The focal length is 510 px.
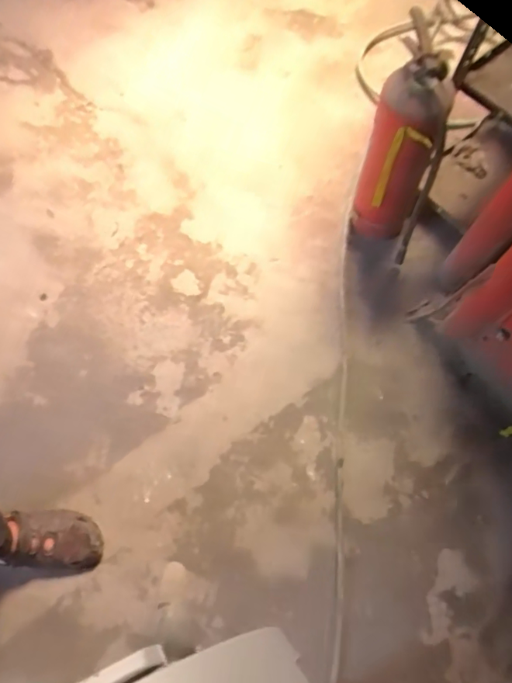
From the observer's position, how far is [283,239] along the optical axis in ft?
4.172

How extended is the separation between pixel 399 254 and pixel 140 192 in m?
0.679

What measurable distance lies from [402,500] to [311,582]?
25.3cm

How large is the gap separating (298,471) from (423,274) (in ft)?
1.785

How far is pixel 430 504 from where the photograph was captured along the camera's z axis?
1.076m

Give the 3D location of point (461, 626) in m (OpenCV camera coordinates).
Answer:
(0.404, 0.559, 0.999)

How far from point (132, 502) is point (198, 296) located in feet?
1.607

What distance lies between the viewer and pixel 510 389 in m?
1.102

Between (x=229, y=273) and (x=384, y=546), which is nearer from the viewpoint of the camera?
(x=384, y=546)

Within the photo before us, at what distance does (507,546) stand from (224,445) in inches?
24.81

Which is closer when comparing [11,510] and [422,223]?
[11,510]

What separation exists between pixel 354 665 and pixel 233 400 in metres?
0.570

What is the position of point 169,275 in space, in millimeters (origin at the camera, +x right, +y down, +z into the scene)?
(-213, -163, 1250)

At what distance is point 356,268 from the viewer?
122.3 centimetres

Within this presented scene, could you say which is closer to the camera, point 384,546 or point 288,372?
point 384,546

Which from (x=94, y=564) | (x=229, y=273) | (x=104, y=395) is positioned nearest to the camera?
(x=94, y=564)

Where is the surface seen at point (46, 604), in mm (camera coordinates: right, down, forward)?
(-418, 525, 1014)

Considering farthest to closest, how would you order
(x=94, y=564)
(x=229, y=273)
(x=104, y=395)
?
(x=229, y=273) → (x=104, y=395) → (x=94, y=564)

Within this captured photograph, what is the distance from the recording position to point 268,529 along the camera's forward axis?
1035 millimetres

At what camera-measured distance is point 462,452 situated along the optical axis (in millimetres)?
1106

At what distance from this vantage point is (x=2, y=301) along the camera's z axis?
122.1 centimetres

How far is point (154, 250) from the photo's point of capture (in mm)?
1302

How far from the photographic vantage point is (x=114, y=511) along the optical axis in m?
1.057
